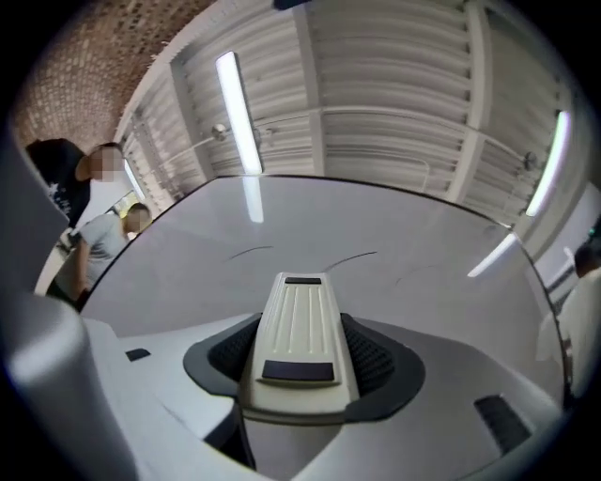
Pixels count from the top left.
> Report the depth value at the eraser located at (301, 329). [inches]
3.2 in.
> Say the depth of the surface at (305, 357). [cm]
6.7 cm.
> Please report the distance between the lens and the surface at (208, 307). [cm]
14.5 cm.
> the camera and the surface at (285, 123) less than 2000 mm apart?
Yes.
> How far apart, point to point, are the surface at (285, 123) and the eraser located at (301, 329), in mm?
1701 mm.
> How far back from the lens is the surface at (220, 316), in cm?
13.7 cm.
